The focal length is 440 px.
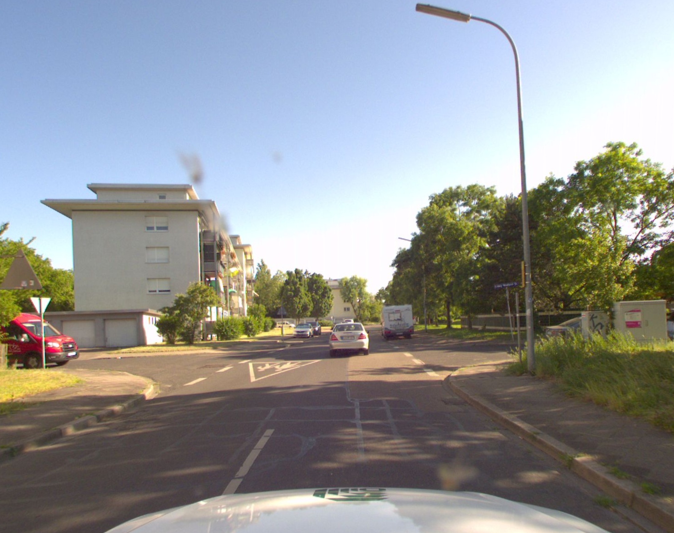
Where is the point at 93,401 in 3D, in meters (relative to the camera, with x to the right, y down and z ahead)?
(-5.32, 2.90, 9.50)

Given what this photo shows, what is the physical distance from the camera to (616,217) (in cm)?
2656

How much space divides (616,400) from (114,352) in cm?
2700

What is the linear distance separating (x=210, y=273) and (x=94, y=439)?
3592 centimetres

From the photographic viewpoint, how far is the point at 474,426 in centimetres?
647

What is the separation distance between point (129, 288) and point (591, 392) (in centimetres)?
3890

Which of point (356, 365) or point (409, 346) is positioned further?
point (409, 346)

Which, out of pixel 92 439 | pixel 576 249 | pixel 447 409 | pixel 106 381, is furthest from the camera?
pixel 576 249

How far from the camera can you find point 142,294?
39072 millimetres

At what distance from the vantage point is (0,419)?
7608mm

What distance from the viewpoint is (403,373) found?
12669mm

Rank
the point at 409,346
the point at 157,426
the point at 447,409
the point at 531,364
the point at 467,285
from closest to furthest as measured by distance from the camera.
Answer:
the point at 157,426, the point at 447,409, the point at 531,364, the point at 409,346, the point at 467,285

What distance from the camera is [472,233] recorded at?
3212 cm

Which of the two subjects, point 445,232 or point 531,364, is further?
point 445,232

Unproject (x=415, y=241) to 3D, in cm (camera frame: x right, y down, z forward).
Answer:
(601, -179, 3457)

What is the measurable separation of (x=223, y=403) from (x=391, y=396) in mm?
3417

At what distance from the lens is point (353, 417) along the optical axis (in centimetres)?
706

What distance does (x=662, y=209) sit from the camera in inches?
1109

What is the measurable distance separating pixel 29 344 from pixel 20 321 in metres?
1.10

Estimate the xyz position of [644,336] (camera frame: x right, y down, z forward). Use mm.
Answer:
(9706, 2185, 13743)

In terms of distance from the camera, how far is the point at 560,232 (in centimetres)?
2369

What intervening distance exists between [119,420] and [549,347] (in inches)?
417

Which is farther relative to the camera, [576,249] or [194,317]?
[194,317]
